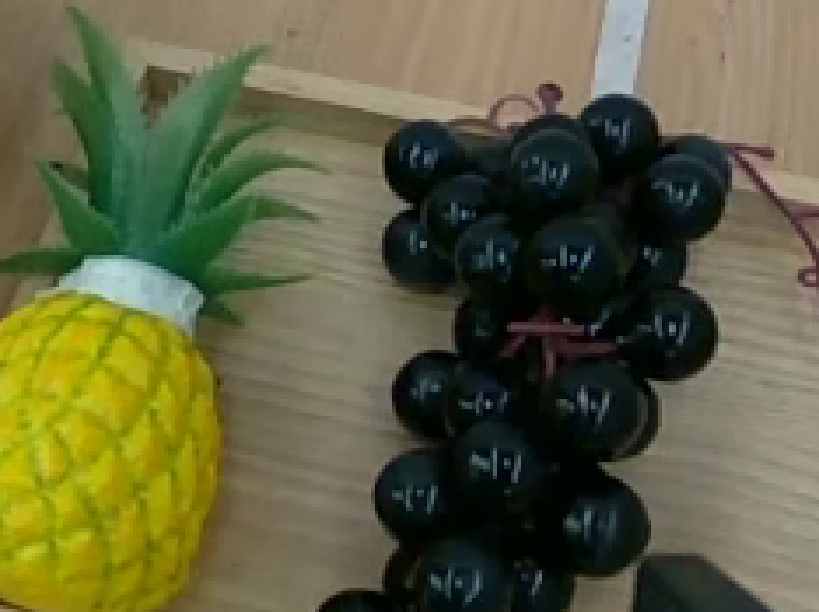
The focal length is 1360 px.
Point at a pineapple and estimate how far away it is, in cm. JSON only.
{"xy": [68, 473], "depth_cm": 25.7}
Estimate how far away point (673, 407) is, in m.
0.33
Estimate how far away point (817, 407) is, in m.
0.33
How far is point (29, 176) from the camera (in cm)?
36.9
